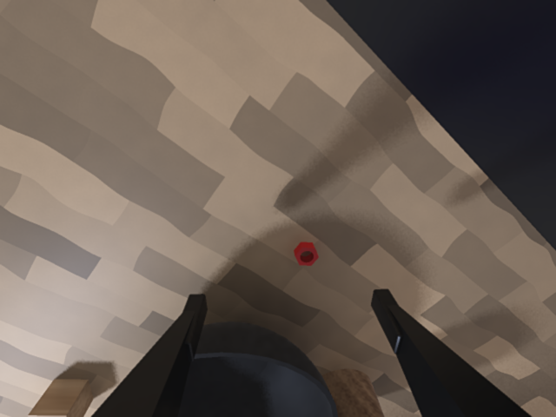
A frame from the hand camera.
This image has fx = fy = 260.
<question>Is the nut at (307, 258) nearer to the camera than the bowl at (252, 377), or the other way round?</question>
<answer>The nut.</answer>
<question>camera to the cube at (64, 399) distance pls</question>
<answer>18.5 centimetres.</answer>
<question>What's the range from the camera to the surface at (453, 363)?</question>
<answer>8.8 centimetres.</answer>
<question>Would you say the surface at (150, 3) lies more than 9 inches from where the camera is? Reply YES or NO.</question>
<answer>NO.</answer>
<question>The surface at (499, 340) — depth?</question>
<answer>20.7 centimetres.</answer>
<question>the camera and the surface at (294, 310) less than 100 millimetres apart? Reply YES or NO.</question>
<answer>NO.</answer>
